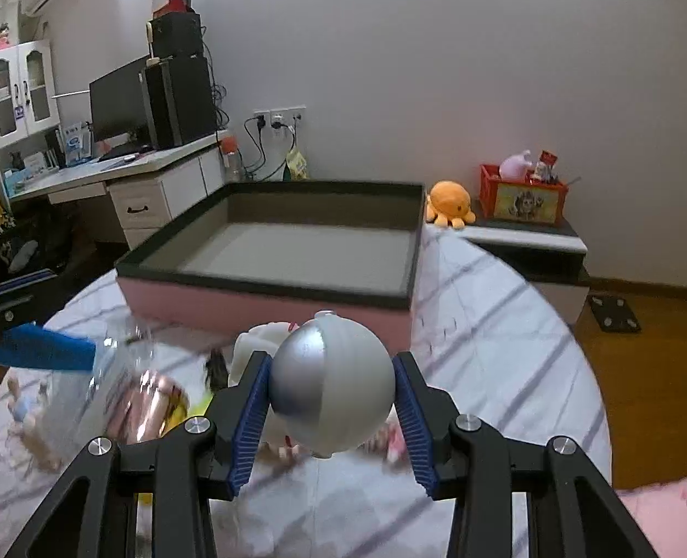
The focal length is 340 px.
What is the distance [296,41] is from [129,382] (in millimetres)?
1400

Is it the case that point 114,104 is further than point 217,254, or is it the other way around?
point 114,104

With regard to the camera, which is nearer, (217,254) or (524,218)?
(217,254)

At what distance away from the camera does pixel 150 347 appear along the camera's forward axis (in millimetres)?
262

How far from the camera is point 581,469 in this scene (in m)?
0.053

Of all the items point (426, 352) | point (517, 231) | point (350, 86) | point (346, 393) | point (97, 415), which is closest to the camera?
point (346, 393)

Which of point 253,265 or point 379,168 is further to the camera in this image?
point 379,168

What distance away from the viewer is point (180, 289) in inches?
10.22

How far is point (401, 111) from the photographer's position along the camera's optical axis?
1215 millimetres

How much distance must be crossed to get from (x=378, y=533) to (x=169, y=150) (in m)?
1.325

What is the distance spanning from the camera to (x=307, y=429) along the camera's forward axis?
0.095 m

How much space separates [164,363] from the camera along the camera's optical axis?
24.7cm

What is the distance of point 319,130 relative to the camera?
4.376 ft

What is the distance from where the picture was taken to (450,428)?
0.074 m

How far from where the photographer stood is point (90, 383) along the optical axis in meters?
0.162

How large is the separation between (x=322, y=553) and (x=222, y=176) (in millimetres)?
1473

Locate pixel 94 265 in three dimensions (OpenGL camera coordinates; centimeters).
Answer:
(-171.9, 9.2, -188.6)

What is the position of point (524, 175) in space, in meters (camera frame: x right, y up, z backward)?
(0.675, 0.382, -1.089)

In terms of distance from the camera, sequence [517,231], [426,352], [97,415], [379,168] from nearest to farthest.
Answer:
[97,415] < [426,352] < [517,231] < [379,168]

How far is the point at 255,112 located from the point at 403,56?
0.681 meters

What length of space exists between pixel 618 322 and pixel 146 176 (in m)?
2.034

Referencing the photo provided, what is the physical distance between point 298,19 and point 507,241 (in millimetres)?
1172

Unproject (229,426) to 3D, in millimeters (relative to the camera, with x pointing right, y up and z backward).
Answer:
(-27, -36, -73)
